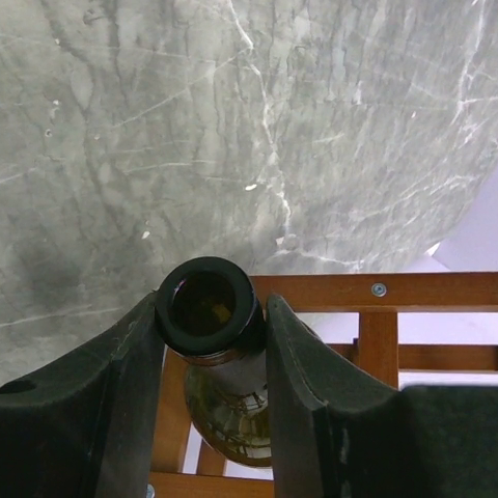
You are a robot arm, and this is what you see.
If I wanted my jaws lined up with the wine rack at x=447, y=292, how far would I slide sideways (centimetres)? No need to be exact. Answer: right: 12cm
would 10cm of forward travel leave the gripper short of the wine rack at x=447, y=292
Return a boolean. Answer: false
How close are the fingertips to the bottle at x=231, y=399, distance-wise (centimetres)? No need to be exact. Answer: 5cm
